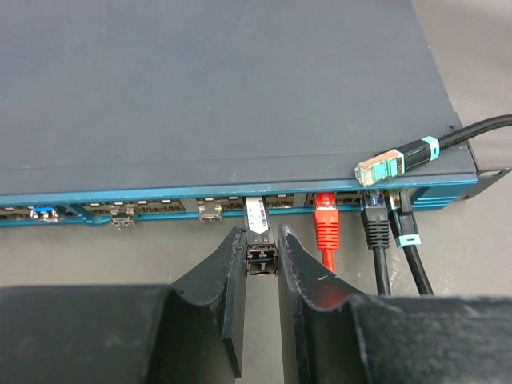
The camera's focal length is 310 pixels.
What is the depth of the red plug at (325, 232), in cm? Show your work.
Physical size: about 1.3 cm
Edges: (315, 232), (338, 232)
Size in the image = 338 - 315 = 23 px
Distance from the camera = focal length * physical size / size in the image = 310 * 1.3 / 23 = 17.5 cm
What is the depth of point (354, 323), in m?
0.032
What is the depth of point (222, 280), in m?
0.083
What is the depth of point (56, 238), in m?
0.204
